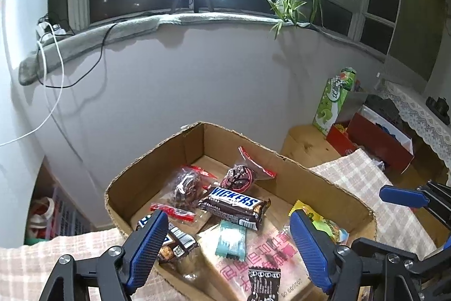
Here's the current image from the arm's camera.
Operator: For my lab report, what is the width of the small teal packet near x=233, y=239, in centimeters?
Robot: 2.3cm
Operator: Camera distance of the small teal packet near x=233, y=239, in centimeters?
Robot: 15.4cm
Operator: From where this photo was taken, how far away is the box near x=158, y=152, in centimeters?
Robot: 21.0cm
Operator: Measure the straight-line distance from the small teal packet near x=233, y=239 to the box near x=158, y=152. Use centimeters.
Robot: 12.7cm
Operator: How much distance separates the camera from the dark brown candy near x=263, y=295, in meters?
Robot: 0.114m
